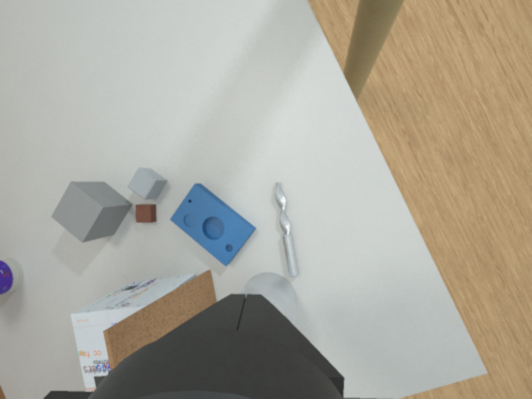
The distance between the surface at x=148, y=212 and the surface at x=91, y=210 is 6.5 centimetres.
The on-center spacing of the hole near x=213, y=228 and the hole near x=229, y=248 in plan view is 3.2 centimetres.
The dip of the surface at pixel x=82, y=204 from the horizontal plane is 0°.
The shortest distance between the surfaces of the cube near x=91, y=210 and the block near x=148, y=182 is 2.8 centimetres.
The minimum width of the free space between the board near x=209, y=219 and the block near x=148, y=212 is 3.0 centimetres.
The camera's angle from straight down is 11°.
